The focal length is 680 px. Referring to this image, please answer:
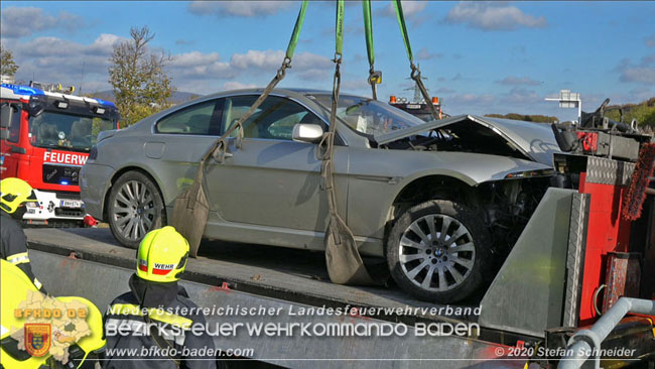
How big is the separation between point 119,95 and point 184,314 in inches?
770

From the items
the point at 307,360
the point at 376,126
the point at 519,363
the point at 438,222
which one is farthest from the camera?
the point at 376,126

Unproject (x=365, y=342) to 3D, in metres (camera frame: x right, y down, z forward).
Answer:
(0.20, 0.85, 3.66)

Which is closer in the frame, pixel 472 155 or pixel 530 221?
pixel 530 221

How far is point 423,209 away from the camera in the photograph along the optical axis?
4469mm

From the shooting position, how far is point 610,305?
366 cm

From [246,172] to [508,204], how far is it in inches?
80.0

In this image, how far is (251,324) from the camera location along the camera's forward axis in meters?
4.14

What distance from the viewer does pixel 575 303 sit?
3.44 metres

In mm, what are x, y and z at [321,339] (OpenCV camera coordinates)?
(-31, 863, 3783)

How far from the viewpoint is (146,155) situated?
5988mm

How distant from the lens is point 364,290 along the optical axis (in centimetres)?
455

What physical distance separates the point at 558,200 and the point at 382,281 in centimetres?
165

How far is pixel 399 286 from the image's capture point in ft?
15.0

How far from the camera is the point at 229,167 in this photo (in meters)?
5.41

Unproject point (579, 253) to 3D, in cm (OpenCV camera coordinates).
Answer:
(129, 35, 346)

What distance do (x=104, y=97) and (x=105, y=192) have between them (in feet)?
65.9

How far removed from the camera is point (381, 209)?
4766 mm

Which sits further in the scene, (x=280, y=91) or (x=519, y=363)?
(x=280, y=91)

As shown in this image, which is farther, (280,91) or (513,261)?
(280,91)

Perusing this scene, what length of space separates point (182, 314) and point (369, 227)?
2.12 meters

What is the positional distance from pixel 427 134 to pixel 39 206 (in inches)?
362

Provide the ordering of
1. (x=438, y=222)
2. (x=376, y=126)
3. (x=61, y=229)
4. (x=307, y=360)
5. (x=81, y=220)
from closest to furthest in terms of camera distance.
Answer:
(x=307, y=360), (x=438, y=222), (x=376, y=126), (x=61, y=229), (x=81, y=220)
